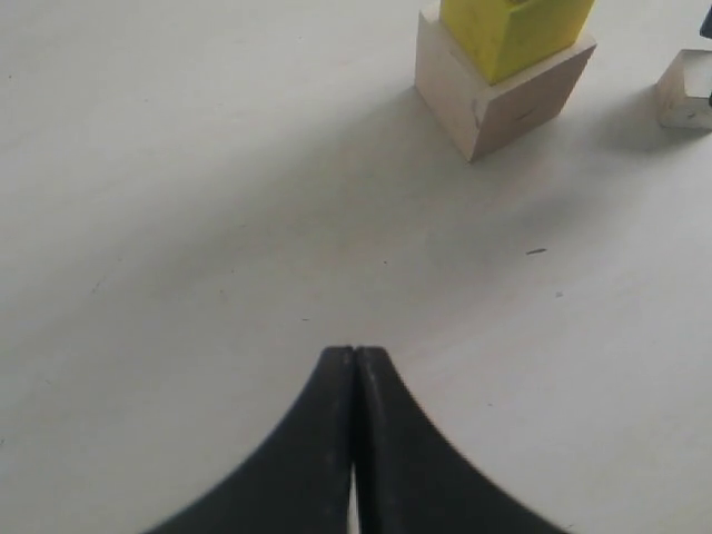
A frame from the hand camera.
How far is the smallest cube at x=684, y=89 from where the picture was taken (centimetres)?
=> 36.8 centimetres
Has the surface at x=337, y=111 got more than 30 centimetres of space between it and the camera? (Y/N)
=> Y
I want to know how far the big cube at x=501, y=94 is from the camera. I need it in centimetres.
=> 32.7 centimetres
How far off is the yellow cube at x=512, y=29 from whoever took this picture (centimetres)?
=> 28.7 centimetres
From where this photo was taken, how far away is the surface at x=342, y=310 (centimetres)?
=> 36.9 centimetres
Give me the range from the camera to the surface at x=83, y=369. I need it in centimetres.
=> 36.7 centimetres
